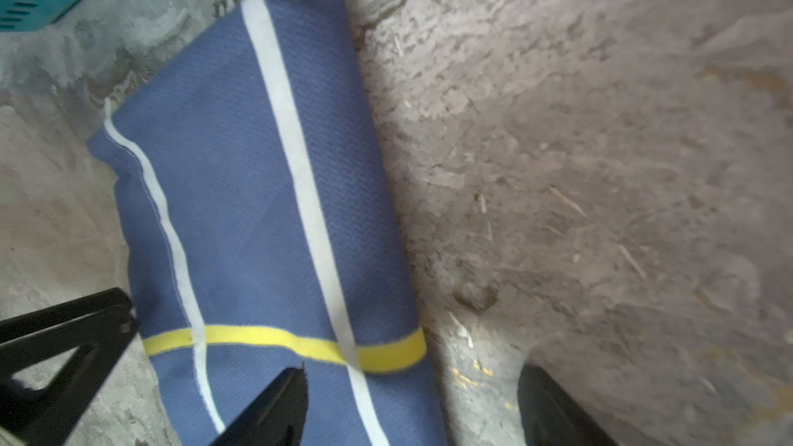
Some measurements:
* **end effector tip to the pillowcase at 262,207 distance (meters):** 0.08
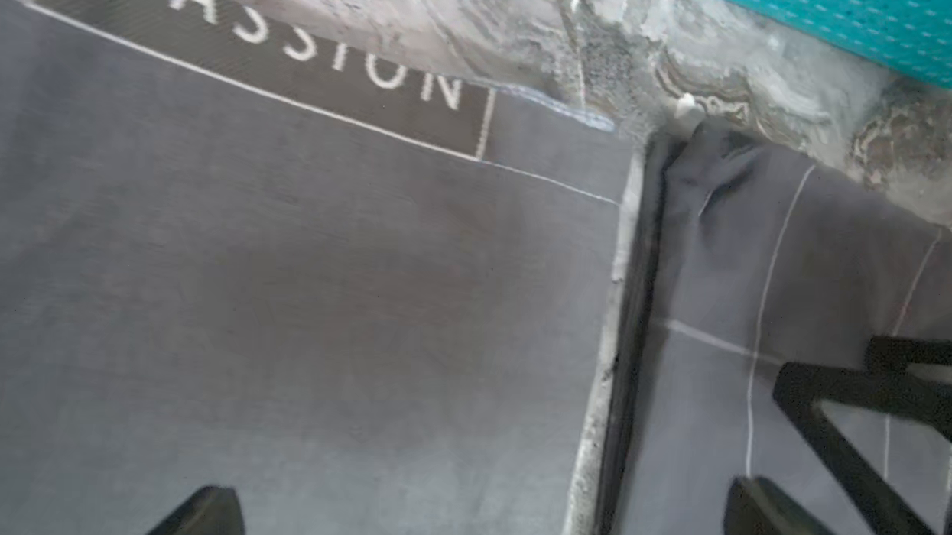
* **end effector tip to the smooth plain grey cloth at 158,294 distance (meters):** 0.10
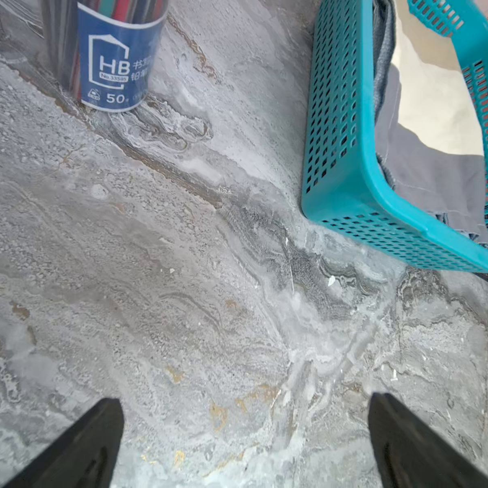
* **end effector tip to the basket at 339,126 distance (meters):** 0.21
